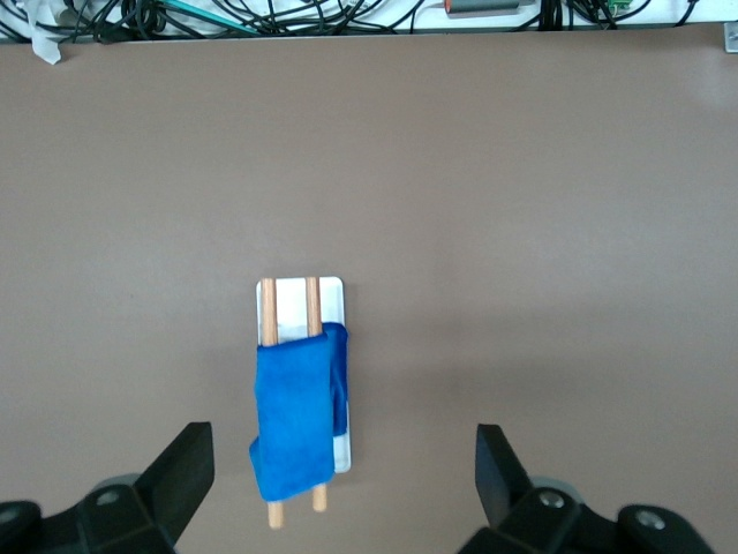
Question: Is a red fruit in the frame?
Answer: No.

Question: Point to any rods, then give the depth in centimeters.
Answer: 269,305, 43 centimetres

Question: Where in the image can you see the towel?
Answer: 294,416

